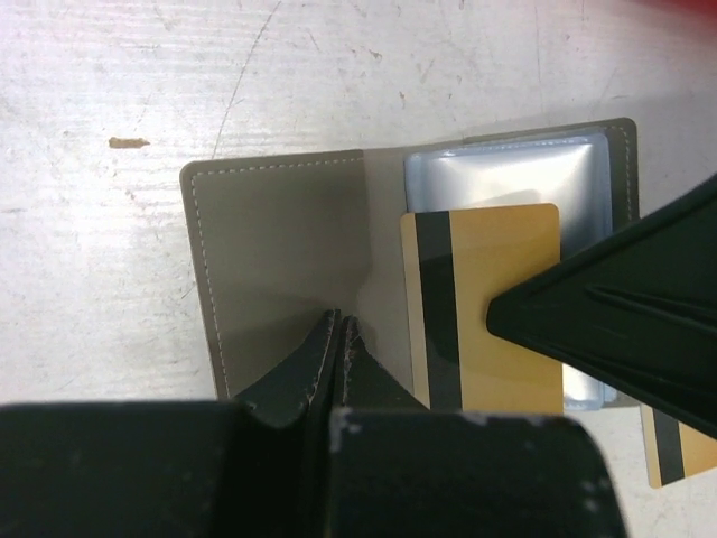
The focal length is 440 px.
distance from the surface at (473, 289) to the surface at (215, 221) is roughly 9.3 centimeters
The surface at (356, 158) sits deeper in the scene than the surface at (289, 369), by 6.5 centimeters.
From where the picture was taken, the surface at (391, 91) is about 15.9 centimeters away.
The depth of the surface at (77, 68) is 14.0 centimeters.
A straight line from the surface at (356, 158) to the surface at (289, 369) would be 9.1 centimeters long.
